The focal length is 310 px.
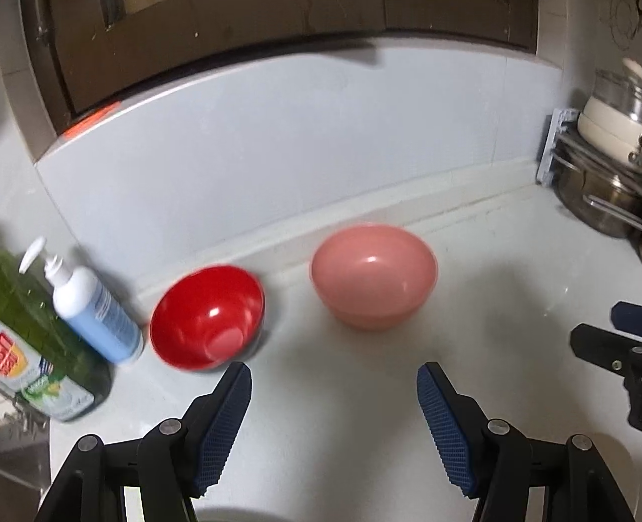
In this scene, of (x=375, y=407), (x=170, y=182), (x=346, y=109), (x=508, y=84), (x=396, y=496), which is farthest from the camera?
(x=508, y=84)

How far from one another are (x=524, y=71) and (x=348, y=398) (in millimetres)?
513

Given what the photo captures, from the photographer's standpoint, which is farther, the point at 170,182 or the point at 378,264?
the point at 378,264

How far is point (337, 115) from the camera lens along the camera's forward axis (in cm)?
30.3

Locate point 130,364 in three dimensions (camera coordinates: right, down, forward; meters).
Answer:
(-0.234, 0.121, 0.308)

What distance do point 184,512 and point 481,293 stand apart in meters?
0.356

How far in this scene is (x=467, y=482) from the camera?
5.5 centimetres

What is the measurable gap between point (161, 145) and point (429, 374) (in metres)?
0.288

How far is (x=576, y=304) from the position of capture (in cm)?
28.9

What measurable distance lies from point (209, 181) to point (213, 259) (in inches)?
3.86

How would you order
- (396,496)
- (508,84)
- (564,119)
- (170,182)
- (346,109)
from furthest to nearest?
(564,119)
(508,84)
(346,109)
(170,182)
(396,496)

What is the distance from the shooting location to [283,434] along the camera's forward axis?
24.1 cm

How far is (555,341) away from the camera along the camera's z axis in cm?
26.1

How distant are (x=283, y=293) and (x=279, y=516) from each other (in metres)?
0.243

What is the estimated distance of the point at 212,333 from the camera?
1.019ft

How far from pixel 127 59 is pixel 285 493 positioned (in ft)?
1.384

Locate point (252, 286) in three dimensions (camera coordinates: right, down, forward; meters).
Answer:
(-0.066, 0.024, 0.293)

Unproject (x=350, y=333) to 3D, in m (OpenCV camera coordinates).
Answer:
(0.031, 0.075, 0.311)

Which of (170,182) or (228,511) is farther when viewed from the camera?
(170,182)

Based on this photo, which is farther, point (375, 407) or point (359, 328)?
point (359, 328)

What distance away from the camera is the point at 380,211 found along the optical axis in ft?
1.287

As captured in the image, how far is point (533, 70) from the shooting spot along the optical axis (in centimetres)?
33.2

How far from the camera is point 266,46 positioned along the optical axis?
0.242 metres
